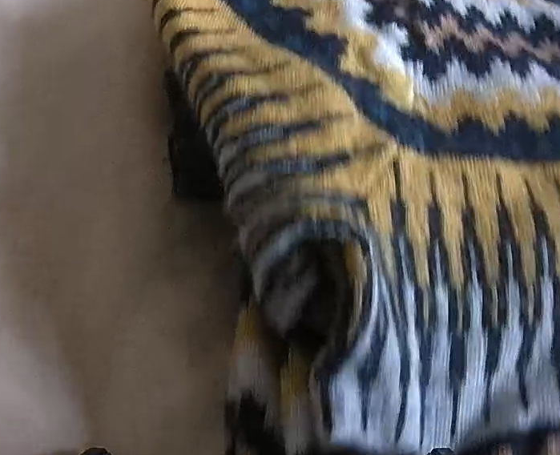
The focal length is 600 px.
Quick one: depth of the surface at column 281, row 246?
15.0 cm.
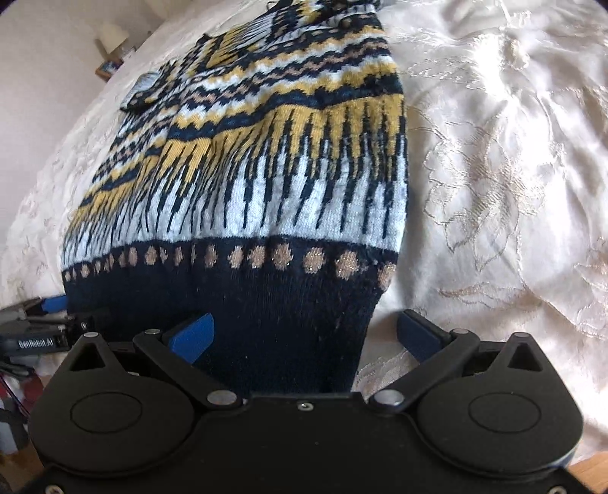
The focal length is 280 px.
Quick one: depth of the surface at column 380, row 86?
15.1 cm.
